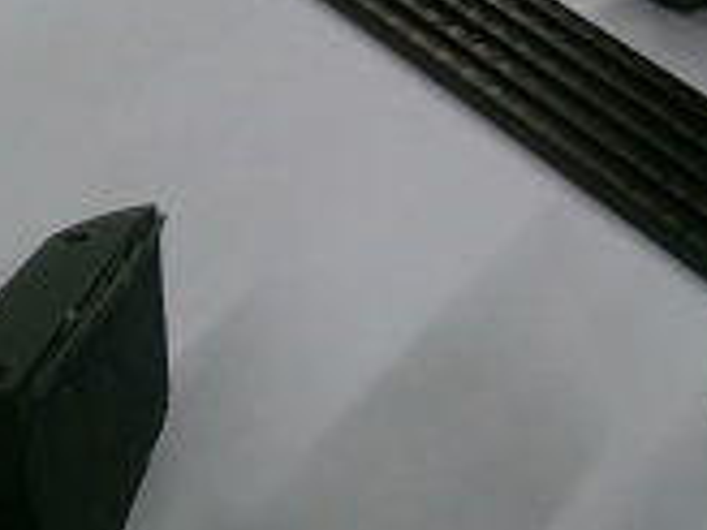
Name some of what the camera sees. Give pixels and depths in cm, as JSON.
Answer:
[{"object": "strip", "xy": [476, 45], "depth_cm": 14.6}]

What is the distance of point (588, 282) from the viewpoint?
132 mm

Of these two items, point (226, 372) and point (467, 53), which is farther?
point (467, 53)

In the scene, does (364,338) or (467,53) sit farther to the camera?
(467,53)

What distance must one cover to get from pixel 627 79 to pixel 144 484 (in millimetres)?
95

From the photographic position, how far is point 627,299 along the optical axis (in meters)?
0.132

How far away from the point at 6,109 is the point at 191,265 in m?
0.035

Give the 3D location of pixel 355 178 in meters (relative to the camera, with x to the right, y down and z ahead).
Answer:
(0.000, -0.012, 0.134)

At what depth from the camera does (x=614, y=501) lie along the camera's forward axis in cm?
11.8

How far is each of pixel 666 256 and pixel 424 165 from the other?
0.038 meters

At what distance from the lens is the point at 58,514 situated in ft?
0.235

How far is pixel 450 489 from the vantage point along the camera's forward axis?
0.115 m

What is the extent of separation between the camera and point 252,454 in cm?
11.3

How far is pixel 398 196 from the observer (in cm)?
13.4

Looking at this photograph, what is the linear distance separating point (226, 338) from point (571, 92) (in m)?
0.067

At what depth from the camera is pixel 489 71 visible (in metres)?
0.144

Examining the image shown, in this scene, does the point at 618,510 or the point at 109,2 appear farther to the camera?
the point at 109,2

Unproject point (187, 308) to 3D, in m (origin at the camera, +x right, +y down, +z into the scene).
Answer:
(-0.021, 0.005, 0.120)
